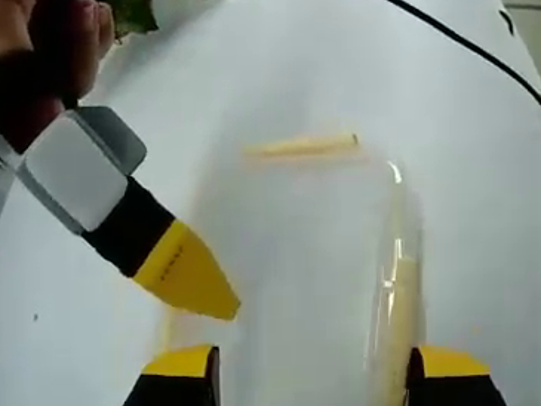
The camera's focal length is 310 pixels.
Q: closer one? the point at (x=209, y=206) / the point at (x=334, y=325)
A: Looking at the point at (x=209, y=206) and the point at (x=334, y=325), what sits nearer the lens is the point at (x=334, y=325).
Q: delta depth the point at (x=220, y=157) vs the point at (x=529, y=105) (inches)? Roughly is fine.
A: From the camera, the point at (x=220, y=157) is more distant than the point at (x=529, y=105) by 5 inches.
Q: How far into the scene is the point at (x=518, y=17), counting from the camera (inches)? Roughly is fine.
A: From where the picture was taken, the point at (x=518, y=17) is about 40 inches away.
Q: does the point at (x=362, y=233) exceed 4 inches in distance from the camera
Answer yes or no.
A: Yes.
Q: Estimate depth: the point at (x=328, y=397). Measure in inches. Roughly is fine.
A: The range from the camera to the point at (x=328, y=397) is 6 inches.
Q: Any idea how far the point at (x=209, y=206) is from the point at (x=334, y=325) (inches)? Roughly is fine.
A: Measured in 3D, the distance from the point at (x=209, y=206) to the point at (x=334, y=325) is 6 inches.
